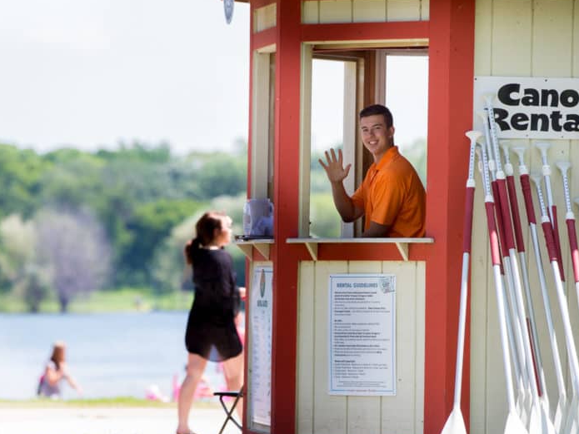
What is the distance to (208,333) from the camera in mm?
21674

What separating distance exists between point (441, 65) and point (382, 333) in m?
1.58

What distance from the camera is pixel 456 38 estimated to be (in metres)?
15.8

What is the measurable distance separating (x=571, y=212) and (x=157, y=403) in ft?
42.3

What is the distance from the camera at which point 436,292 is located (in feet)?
51.8

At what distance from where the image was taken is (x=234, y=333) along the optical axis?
21845mm

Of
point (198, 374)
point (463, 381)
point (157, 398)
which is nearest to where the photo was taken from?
point (463, 381)

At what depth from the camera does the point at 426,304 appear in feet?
52.0

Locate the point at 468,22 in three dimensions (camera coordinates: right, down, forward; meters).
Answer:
(1.02, -1.11, 15.86)

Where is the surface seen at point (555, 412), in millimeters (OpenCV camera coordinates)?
(1484, 1093, 15578)

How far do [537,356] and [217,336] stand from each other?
6.50m

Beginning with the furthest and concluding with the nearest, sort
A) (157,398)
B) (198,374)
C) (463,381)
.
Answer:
(157,398)
(198,374)
(463,381)

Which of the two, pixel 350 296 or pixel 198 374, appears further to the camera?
pixel 198 374

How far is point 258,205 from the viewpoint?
685 inches

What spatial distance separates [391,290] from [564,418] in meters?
1.35

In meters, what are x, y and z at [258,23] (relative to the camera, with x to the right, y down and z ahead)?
(-0.19, -1.22, 17.61)

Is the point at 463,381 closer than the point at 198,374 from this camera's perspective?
Yes

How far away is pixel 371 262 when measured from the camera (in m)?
16.1

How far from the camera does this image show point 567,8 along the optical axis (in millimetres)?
16025

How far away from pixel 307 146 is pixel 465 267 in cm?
178

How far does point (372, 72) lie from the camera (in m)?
19.4

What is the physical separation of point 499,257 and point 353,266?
1.07 metres

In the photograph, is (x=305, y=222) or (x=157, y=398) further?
(x=157, y=398)
